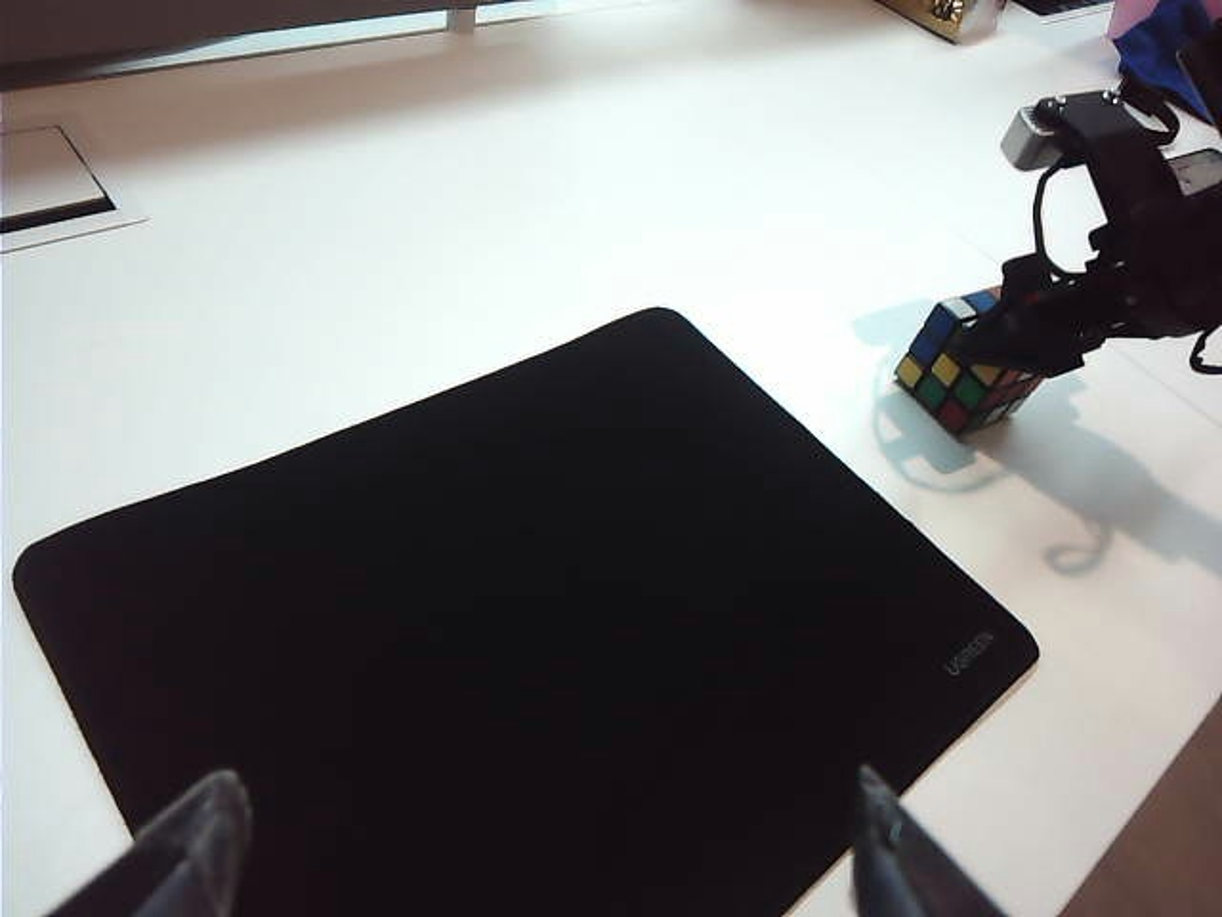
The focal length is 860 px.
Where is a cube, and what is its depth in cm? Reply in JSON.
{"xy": [974, 396], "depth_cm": 49.7}
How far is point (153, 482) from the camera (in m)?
0.384
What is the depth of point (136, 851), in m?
0.082
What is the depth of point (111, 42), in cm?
54.9
